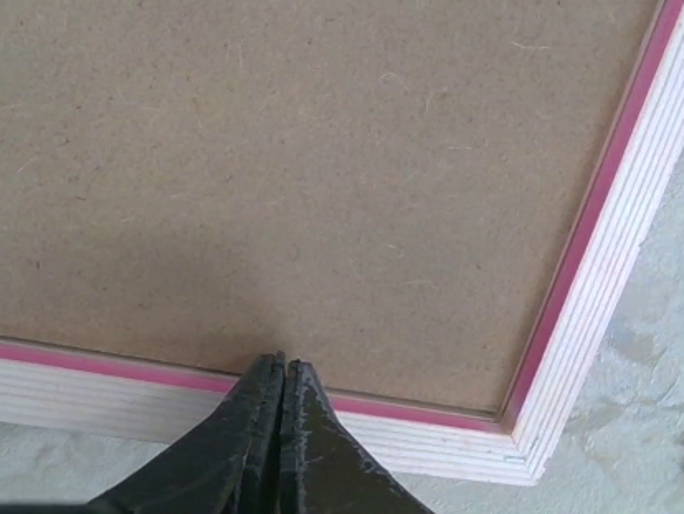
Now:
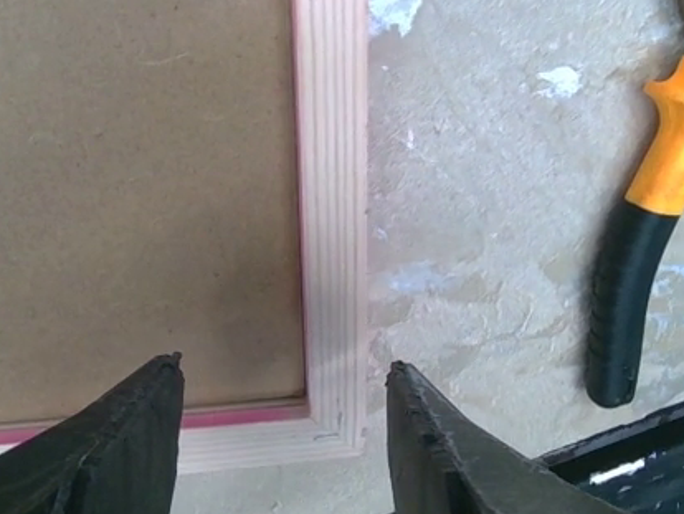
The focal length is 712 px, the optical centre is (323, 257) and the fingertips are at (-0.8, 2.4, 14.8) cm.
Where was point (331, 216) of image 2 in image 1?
[612, 243]
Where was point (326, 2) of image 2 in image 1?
out of view
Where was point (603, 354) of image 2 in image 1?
out of view
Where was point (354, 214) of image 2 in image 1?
[630, 247]
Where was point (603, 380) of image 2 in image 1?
out of view
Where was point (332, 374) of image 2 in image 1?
[547, 397]
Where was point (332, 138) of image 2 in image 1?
[645, 168]
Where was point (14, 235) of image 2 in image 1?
[319, 167]
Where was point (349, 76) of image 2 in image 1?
[680, 118]
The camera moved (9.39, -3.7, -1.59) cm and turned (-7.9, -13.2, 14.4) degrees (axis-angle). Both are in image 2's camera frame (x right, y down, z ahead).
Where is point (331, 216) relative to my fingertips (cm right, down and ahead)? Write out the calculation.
Same point in image 1: (612, 243)
Lens distortion: small
Without the rotation = (612, 243) rotated by (7.9, 13.2, -14.4) degrees = (806, 30)
Parallax in x = 806 - 331 = 475 px
Pixels from centre = 806 - 323 = 483 px
Depth = (focal length · move right - pixels from centre · move ahead) / parallax = (712 · 9.39 - 483 · (-1.59)) / 475 = (6685.68 - (-767.97)) / 475 = 7453.65 / 475 = 15.7 cm
Right of the camera = (x - centre x) · depth / focal length = (331 - 323) · 15.7 / 712 = 0.2 cm
Down from the camera = (y - centre y) · depth / focal length = (216 - 257) · 15.7 / 712 = -0.9 cm
Offset = (right, down, depth) - fingertips = (0.2, -0.9, 15.7) - (-0.8, 2.4, 14.8) = (1.0, -3.3, 0.9) cm
Between the fingers? no
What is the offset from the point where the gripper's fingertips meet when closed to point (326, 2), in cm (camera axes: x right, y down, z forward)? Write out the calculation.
Same point in image 1: out of view, so can't triangulate
Depth by eye ≈ 13.9 cm
Right of the camera = (x - centre x) · depth / focal length = (326 - 323) · 13.9 / 712 = 0.1 cm
Down from the camera = (y - centre y) · depth / focal length = (2 - 257) · 13.9 / 712 = -5.0 cm
Offset = (right, down, depth) - fingertips = (0.1, -5.0, 13.9) - (-0.8, 2.4, 14.8) = (0.9, -7.4, -0.9) cm
Between the fingers? no
